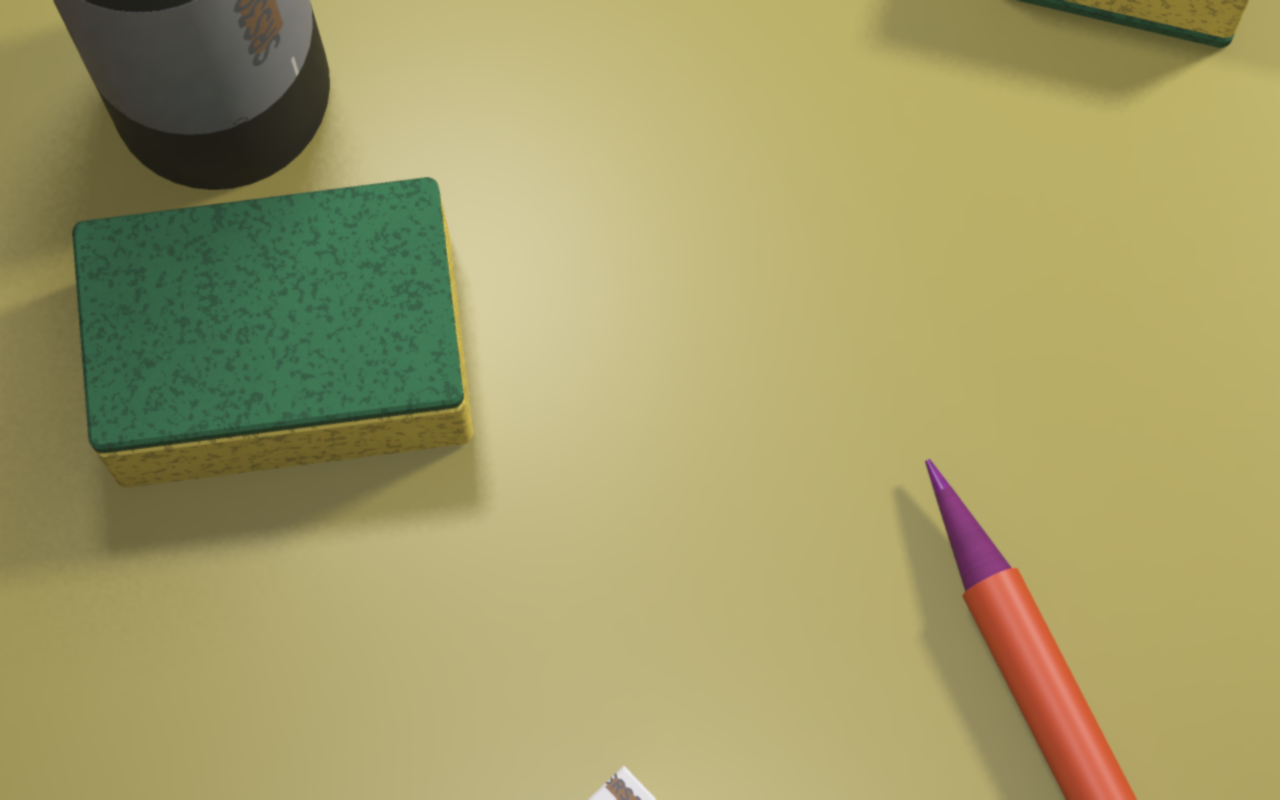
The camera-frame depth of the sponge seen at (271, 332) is 74.6 centimetres.
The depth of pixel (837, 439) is 77.7 centimetres.
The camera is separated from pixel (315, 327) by 74.6 centimetres.
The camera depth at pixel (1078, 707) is 74.0 centimetres.
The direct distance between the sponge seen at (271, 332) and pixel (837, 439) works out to 14.9 centimetres.
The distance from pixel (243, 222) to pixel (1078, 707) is 24.2 centimetres.
